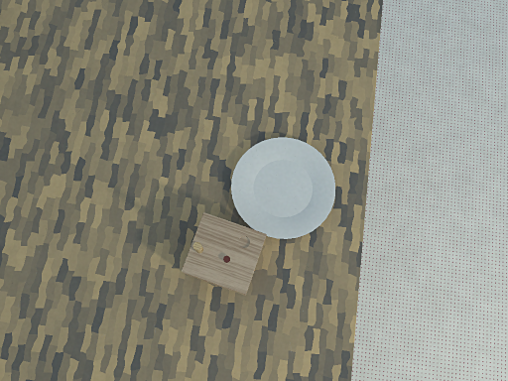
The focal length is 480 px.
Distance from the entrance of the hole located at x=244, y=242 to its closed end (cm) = 0.4
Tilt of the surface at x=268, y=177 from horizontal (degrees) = 0
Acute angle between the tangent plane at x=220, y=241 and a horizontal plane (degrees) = 0
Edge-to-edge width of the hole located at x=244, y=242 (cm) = 2.2
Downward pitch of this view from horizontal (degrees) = 76
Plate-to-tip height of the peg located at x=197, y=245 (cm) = 5.4
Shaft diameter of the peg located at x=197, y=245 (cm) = 1.4
